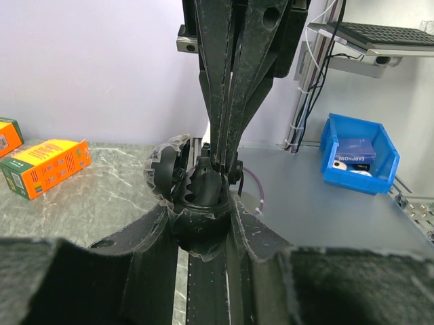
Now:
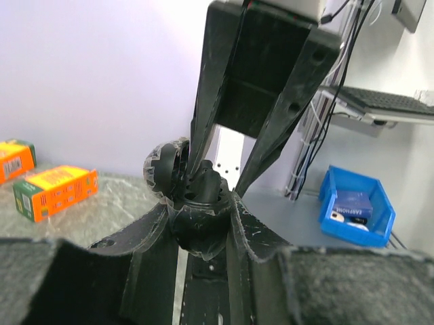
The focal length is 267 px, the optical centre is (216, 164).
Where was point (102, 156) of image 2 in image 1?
[92, 126]
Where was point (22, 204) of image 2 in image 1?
[14, 183]
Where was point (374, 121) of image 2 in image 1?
[377, 59]
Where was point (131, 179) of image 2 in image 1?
[125, 147]
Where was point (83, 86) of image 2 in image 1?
[57, 50]
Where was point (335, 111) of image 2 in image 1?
[333, 53]
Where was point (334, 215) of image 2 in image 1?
[336, 164]
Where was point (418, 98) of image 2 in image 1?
[424, 30]
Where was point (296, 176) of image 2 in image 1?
[295, 128]
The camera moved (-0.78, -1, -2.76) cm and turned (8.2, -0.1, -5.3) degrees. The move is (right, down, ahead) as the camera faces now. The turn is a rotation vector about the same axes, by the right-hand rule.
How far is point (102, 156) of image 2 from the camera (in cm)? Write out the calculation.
In image 1: (92, 126)
Lens distortion: small
Without the rotation = (92, 126) rotated by (-8.2, 0.1, 5.3) degrees = (96, 153)
Parallax in x = 96 − 102 = -6 px, too small to triangulate
Estimated depth ≈ 81.8 cm
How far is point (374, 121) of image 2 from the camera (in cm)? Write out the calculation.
In image 1: (377, 59)
Lens distortion: small
Without the rotation = (377, 59) rotated by (-8.2, 0.1, 5.3) degrees = (378, 115)
Parallax in y = 115 − 121 = -6 px, too small to triangulate
Estimated depth ≈ 70.3 cm
